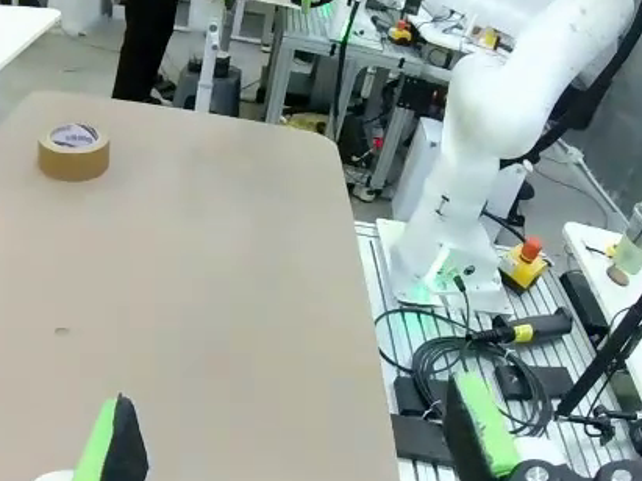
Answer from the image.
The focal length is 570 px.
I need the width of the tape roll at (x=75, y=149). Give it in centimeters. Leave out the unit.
10.2
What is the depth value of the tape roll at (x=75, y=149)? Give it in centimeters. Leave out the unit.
78.4
